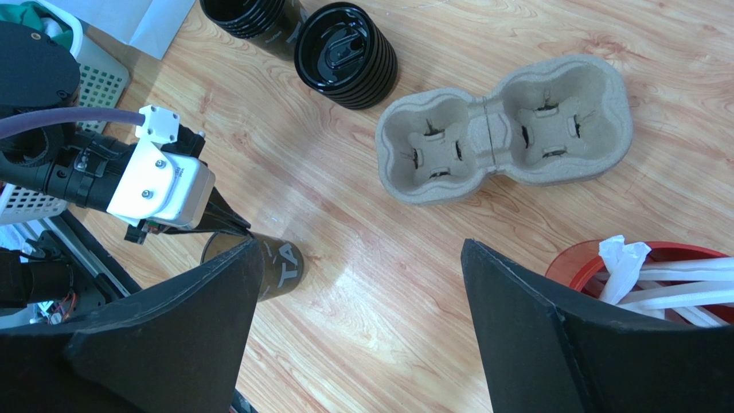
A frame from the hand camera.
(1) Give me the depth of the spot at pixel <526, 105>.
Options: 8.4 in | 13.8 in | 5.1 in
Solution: 13.8 in
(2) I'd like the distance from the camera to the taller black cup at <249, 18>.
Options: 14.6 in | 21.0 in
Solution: 14.6 in
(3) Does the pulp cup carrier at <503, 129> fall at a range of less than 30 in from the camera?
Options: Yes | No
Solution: Yes
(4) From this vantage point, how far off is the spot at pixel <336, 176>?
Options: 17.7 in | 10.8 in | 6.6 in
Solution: 17.7 in
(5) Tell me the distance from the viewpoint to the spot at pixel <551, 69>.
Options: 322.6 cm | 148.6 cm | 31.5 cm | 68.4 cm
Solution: 31.5 cm
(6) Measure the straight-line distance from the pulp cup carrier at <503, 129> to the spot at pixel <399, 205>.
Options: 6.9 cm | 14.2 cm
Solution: 14.2 cm
